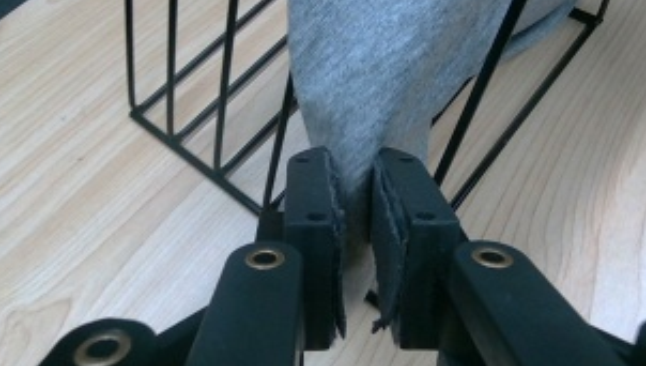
<question>From where the camera stands, is pixel (x=576, y=185) or pixel (x=561, y=18) closer?</question>
<answer>pixel (x=576, y=185)</answer>
<question>Is the camera closer to pixel (x=347, y=52) than to pixel (x=490, y=292)?</question>
<answer>no</answer>
<question>What is the distance between the camera and pixel (x=617, y=272) (centimetres)? Digits only.</question>
<answer>18.6</answer>
<question>Which sits closer to the camera, pixel (x=210, y=144) or pixel (x=454, y=225), in this frame?</question>
<answer>pixel (x=454, y=225)</answer>
<question>Based on this photo, what's the distance between pixel (x=454, y=225) and pixel (x=347, y=52) (centimetres)? Digits only.</question>
<answer>4.8</answer>
